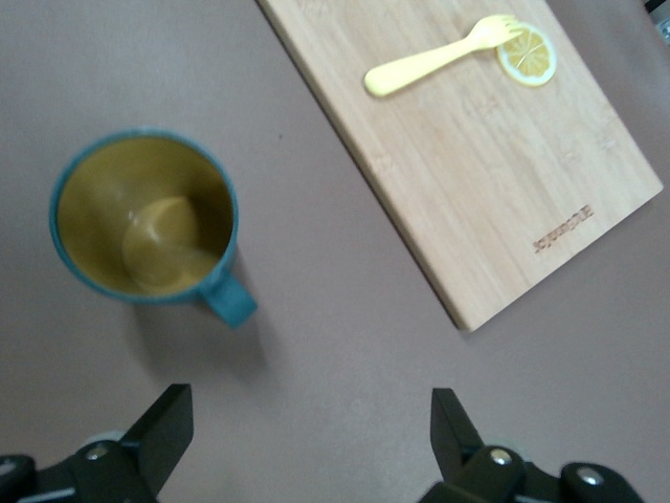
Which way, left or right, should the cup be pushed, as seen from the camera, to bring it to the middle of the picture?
Right

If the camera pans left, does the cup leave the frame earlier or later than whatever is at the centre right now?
Later

